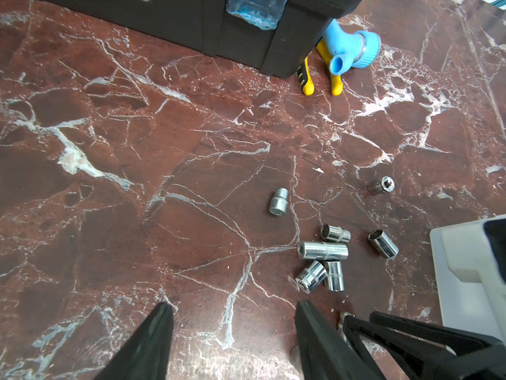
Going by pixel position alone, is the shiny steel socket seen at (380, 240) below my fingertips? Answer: No.
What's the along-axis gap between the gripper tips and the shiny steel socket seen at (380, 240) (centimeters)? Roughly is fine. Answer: 12
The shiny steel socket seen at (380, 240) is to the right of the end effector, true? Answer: Yes.
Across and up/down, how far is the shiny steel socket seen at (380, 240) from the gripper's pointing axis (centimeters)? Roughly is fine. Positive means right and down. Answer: 16, 6
